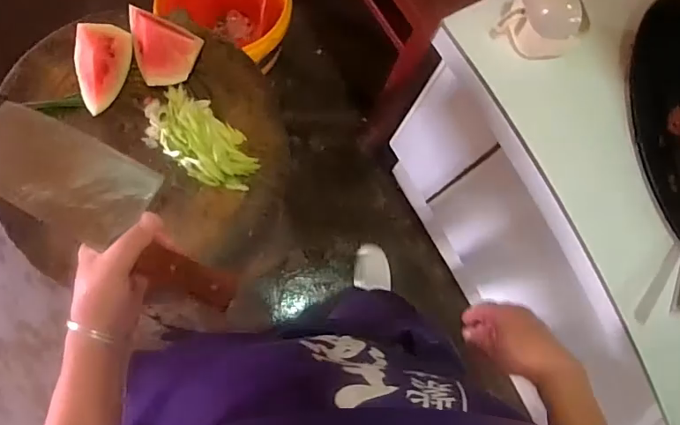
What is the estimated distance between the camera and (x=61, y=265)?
0.587m

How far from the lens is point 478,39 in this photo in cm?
71.4

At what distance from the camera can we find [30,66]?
63.5 cm

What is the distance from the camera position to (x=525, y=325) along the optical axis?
1.800 ft

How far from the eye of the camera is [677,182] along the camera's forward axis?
0.880 metres

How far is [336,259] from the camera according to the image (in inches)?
58.02

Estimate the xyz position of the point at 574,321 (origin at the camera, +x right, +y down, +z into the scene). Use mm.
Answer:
(373, 172, 791)

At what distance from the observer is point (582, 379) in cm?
48.2

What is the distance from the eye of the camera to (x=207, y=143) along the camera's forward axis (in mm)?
617

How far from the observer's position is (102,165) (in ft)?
1.563

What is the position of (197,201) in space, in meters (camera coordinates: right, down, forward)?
(-0.168, -0.013, 0.630)
